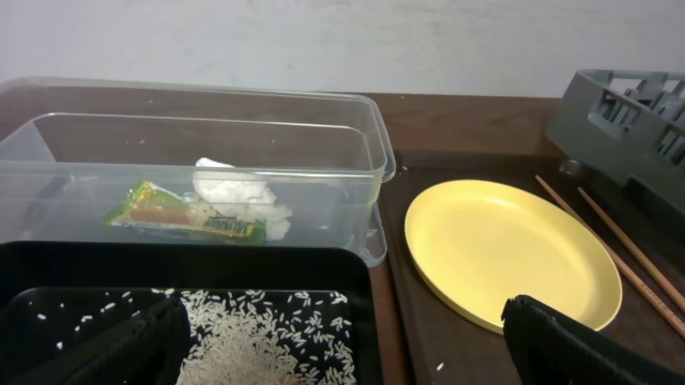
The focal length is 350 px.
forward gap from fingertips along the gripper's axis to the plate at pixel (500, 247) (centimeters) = 20.2
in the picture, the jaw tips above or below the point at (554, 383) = above
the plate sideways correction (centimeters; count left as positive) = -14.8
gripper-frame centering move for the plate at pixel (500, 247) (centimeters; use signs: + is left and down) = [-14.8, 11.9]
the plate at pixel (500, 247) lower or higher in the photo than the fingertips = higher
